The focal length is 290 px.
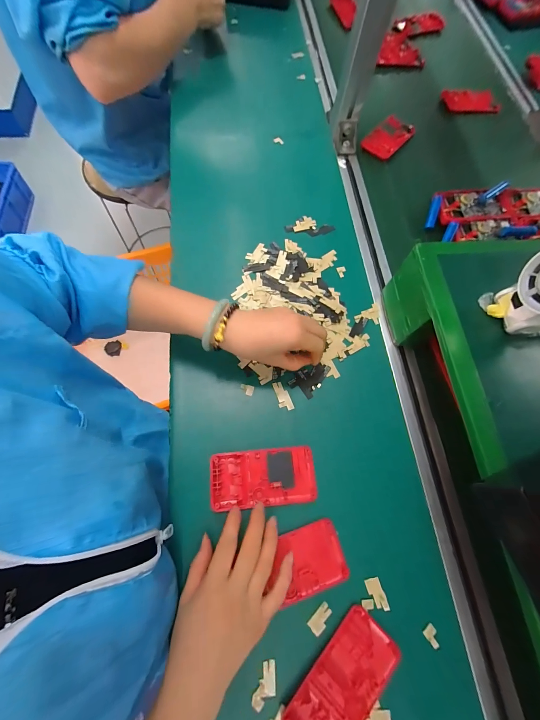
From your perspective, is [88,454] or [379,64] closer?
[88,454]

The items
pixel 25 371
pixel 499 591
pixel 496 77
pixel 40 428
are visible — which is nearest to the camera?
pixel 40 428

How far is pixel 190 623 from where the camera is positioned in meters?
0.251

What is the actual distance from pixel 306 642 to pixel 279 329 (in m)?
0.323

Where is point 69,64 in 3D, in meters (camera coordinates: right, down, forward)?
(-0.339, -0.499, 0.488)

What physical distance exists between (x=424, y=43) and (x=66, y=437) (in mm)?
1063

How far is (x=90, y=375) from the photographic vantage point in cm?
29.3

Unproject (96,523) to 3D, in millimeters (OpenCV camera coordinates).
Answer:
(-121, 114, 202)

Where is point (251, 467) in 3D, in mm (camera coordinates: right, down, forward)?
(-21, 128, 344)

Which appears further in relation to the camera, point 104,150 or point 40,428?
point 104,150

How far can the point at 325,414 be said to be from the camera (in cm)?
48.2

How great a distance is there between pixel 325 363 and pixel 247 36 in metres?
0.803

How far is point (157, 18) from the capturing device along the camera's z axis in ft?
1.638

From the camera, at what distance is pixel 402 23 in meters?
0.677

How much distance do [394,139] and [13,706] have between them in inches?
31.23

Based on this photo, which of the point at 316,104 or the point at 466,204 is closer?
the point at 466,204

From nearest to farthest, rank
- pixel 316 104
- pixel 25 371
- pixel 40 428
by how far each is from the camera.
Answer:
1. pixel 40 428
2. pixel 25 371
3. pixel 316 104

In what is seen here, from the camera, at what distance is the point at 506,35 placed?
0.767 m

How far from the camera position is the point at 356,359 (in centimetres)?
45.3

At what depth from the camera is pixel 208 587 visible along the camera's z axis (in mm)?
262

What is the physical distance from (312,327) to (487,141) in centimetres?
68.1

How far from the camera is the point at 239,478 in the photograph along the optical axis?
34.2 cm

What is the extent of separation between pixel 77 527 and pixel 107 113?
2.639 ft
